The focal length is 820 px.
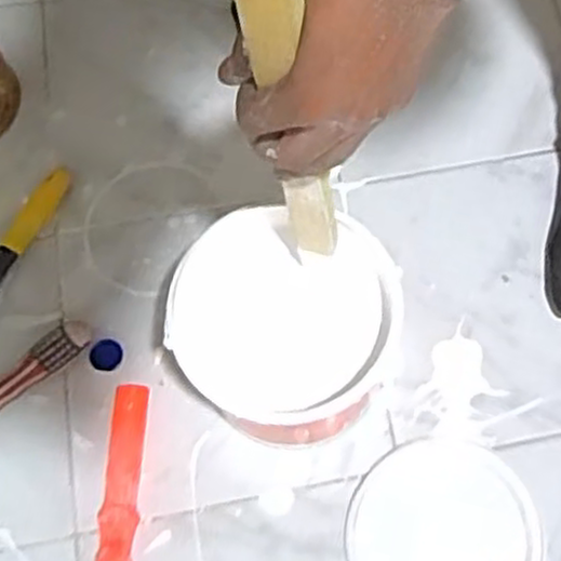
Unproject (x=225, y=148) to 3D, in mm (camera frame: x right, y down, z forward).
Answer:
(-61, -152, 940)

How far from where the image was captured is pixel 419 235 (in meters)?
0.870

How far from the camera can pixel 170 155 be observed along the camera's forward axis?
3.041ft

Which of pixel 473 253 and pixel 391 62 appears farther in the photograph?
pixel 473 253

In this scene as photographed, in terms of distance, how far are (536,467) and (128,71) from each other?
63.1 centimetres

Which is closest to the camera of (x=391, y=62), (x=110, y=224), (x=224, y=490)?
(x=391, y=62)

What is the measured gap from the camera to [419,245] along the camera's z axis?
86.5 cm

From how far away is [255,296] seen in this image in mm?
682

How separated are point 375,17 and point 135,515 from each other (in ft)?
1.722

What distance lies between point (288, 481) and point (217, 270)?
9.26 inches

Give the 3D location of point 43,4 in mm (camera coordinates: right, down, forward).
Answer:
(-278, -330, 994)

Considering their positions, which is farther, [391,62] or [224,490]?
[224,490]

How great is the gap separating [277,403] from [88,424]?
0.830ft

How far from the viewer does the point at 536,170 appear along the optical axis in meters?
0.884

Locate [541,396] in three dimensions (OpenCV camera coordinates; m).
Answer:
(0.262, 0.115, 0.808)

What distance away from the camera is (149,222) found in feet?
2.937

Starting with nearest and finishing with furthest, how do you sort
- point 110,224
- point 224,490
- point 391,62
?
point 391,62, point 224,490, point 110,224

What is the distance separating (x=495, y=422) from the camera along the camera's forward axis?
80.2 centimetres

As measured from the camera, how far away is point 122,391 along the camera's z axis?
807 millimetres

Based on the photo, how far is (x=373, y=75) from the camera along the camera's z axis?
1.392 ft

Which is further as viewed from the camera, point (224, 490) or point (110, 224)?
point (110, 224)

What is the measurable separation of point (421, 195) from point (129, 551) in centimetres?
45.5

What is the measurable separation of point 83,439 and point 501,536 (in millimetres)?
405
